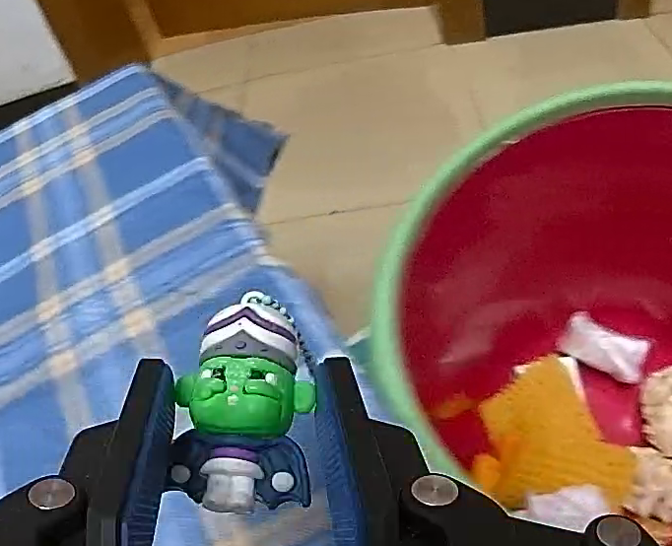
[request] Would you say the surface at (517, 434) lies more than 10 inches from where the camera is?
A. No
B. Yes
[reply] B
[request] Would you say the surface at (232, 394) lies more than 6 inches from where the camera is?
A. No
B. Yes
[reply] A
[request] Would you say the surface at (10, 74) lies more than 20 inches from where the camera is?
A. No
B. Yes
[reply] B
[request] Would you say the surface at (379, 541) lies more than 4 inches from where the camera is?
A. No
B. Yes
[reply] A
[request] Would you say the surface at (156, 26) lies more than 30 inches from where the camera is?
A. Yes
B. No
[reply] A
